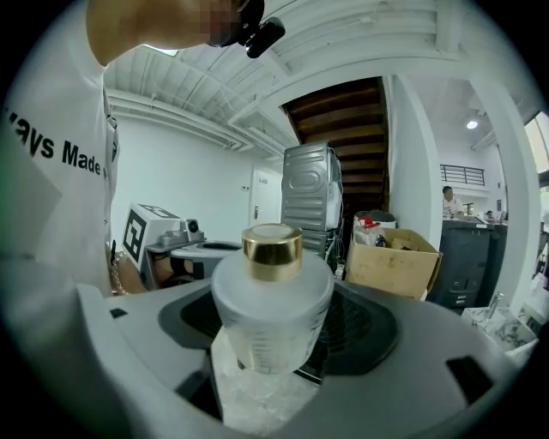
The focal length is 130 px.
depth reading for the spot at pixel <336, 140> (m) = 1.591
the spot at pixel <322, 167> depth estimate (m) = 1.099
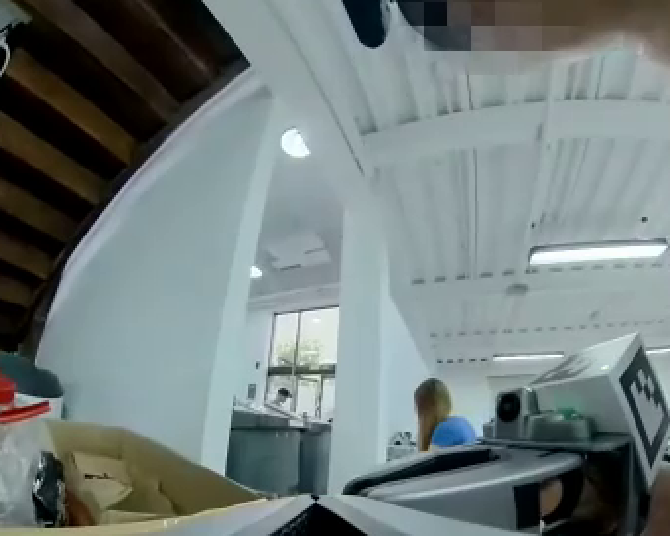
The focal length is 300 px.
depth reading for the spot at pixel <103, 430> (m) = 0.617
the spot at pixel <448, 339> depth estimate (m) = 4.689
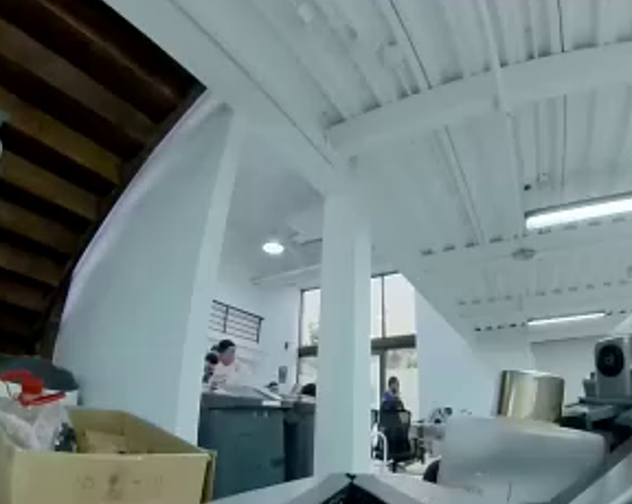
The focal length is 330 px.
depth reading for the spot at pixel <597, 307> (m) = 3.707
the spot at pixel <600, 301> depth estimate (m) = 3.711
